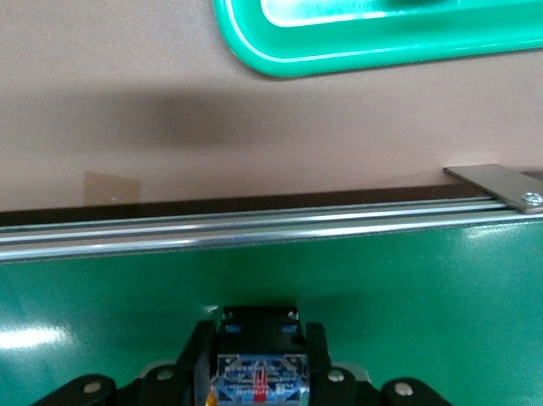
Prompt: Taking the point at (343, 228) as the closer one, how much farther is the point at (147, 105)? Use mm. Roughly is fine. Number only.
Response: 44

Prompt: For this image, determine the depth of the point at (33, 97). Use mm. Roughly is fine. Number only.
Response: 194

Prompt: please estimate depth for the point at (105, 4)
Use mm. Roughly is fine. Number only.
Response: 181

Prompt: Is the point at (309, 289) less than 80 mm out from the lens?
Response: No

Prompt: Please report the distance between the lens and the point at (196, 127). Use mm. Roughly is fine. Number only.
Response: 204

